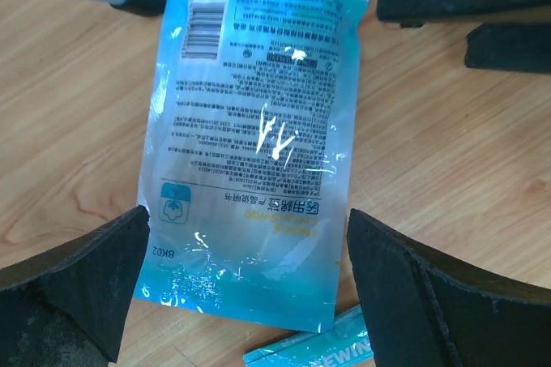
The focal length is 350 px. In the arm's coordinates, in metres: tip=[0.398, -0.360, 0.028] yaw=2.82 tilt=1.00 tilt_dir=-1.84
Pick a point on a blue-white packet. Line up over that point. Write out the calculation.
Blue-white packet: at (246, 168)
Spot straight below the gripper: (246, 216)
Error right in the image ≈ 0.000 m
Error up in the image ≈ 0.021 m
Image right, in the arm's axes = (cos(yaw), sin(yaw)) = (cos(2.82), sin(2.82)) = (-0.949, 0.316)
Image up, in the arm's axes = (-sin(yaw), cos(yaw)) = (-0.316, -0.949)
Move = error right · image right + error up · image up = 0.000 · (-0.949, 0.316) + 0.021 · (-0.316, -0.949) = (-0.007, -0.020) m
Target = tip + move = (0.398, -0.360) + (-0.007, -0.020) = (0.391, -0.380) m
Length of the move = √((-0.007)² + (-0.020)²) = 0.021 m
Already lined up (within 0.02 m)? 0.021 ≥ 0.02, so no
